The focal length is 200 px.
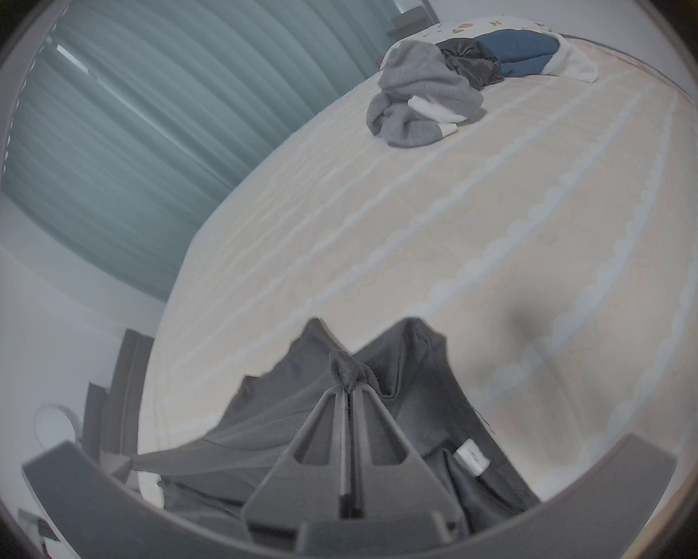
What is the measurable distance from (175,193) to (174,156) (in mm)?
291

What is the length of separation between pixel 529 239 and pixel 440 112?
0.788ft

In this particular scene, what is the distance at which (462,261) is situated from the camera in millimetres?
156

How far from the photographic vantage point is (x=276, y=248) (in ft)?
1.104

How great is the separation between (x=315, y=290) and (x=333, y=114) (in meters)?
0.780

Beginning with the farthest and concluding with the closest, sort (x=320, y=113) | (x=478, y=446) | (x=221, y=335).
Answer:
(x=320, y=113) > (x=221, y=335) > (x=478, y=446)

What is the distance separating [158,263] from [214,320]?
6.540 ft

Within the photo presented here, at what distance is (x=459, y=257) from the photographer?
15.8 centimetres

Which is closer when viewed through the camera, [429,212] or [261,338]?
[429,212]

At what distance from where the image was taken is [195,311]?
44.1cm

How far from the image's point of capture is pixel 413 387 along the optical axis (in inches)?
4.73

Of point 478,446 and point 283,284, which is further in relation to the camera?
point 283,284

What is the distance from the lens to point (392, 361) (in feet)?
0.437

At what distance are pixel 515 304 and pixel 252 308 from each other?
12.49 inches

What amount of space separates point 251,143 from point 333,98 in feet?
2.052

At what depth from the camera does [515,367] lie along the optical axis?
10.2 cm

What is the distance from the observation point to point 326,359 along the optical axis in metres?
0.170

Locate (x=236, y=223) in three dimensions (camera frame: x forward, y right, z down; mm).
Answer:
(577, -351, -177)

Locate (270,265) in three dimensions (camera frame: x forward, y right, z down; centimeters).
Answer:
(31.9, -12.8, -2.3)

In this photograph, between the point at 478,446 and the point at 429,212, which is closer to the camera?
the point at 478,446

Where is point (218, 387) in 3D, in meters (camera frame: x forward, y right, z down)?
(0.251, -0.197, 0.163)

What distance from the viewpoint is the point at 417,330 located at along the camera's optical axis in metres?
0.141

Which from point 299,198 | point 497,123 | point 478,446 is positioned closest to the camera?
point 478,446
